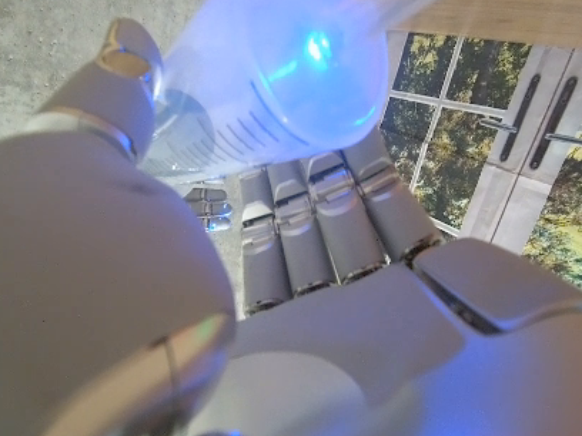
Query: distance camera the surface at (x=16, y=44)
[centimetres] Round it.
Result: Close to 59 centimetres.
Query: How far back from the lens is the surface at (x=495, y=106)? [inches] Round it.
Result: 20 inches from the camera.
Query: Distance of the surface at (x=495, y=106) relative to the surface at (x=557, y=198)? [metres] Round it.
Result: Approximately 0.17 metres.
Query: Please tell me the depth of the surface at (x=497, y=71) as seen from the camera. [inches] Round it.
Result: The camera is 20 inches from the surface at (x=497, y=71).
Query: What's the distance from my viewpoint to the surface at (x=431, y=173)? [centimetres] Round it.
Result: Roughly 60 centimetres from the viewpoint.
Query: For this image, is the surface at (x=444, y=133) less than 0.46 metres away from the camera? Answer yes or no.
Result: no
